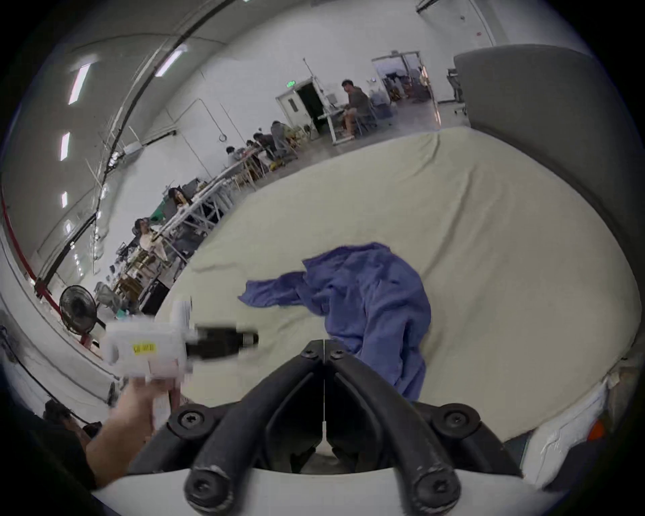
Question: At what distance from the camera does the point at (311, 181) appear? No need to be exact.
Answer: 40 in.

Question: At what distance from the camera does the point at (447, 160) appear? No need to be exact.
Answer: 24 in.

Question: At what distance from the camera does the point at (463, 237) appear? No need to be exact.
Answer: 14 in.

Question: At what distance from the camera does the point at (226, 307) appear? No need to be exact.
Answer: 22 in.

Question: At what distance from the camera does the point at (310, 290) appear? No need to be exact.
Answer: 17 in.

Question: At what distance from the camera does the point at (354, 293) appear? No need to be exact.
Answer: 14 in.

